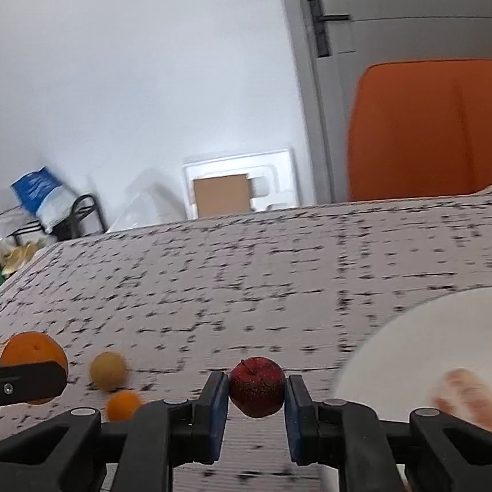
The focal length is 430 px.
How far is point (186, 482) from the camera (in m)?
0.20
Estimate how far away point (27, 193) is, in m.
1.71
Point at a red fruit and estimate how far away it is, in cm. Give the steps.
Location: (258, 381)
Opposite edges: (255, 418), (258, 357)
Apparent size = √((258 − 255)² + (418 − 357)²) = 61 px
Physical size ≈ 2.0 cm
Distance from the camera = focal length × physical size ÷ apparent size = 430 × 2.0 ÷ 61 = 14.1 cm
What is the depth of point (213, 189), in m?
1.74
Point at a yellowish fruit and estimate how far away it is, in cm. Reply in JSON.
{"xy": [108, 368], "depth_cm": 27.3}
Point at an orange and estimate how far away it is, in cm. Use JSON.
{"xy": [26, 348], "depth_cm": 20.7}
